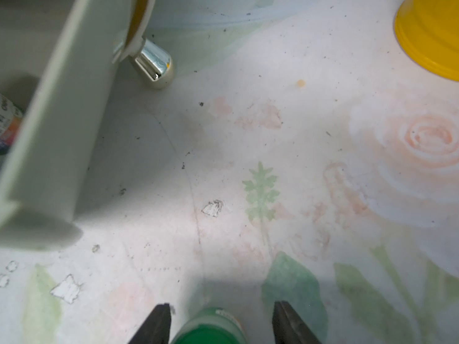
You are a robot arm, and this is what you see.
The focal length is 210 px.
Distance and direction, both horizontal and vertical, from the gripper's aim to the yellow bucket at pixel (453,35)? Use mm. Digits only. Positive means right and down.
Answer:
146, -112
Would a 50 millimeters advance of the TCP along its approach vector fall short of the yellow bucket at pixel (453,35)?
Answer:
yes
